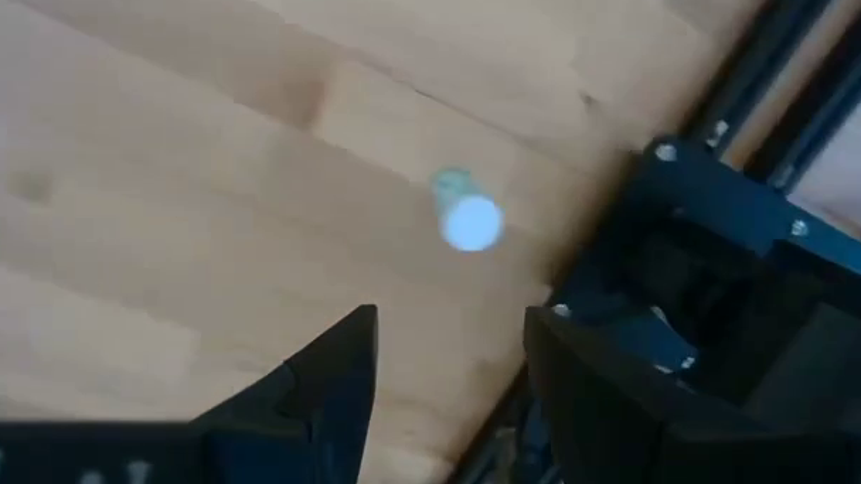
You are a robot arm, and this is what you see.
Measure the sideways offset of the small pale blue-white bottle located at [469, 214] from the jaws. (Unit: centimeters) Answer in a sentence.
The side offset from the fingertips to the small pale blue-white bottle located at [469, 214] works out to 1.4 centimeters to the right.
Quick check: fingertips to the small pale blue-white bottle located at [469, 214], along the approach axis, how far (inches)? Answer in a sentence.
Depth-wise, along the approach, the small pale blue-white bottle located at [469, 214] lies in front of the fingers by 4.1 inches.
